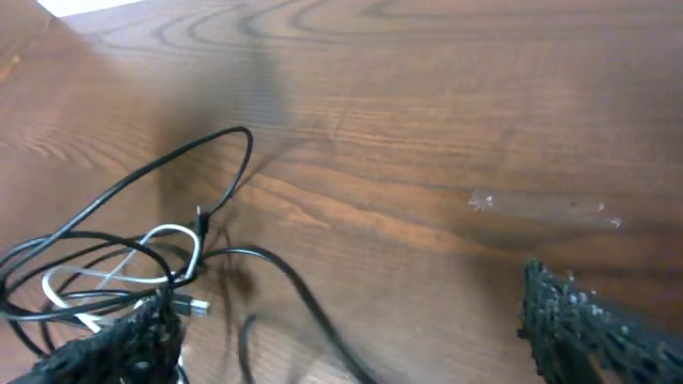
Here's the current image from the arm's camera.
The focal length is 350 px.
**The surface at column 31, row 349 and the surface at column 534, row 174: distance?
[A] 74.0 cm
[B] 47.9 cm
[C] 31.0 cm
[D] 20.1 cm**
[B] 47.9 cm

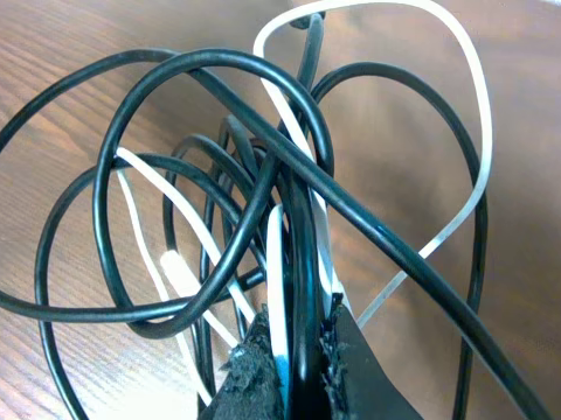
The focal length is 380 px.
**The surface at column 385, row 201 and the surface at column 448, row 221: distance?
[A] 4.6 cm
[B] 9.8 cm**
[A] 4.6 cm

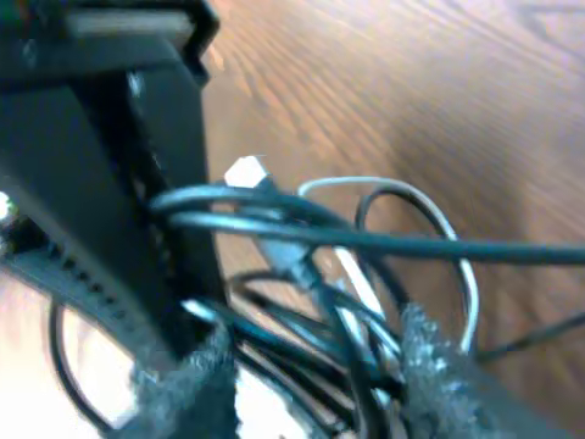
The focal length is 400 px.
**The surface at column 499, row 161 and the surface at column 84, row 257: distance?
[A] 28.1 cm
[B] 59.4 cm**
[A] 28.1 cm

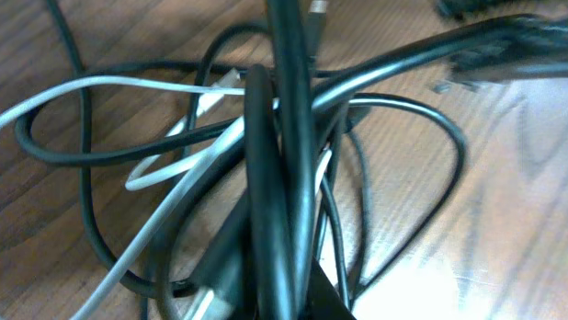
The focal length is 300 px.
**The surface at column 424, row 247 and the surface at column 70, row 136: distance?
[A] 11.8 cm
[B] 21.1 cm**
[B] 21.1 cm

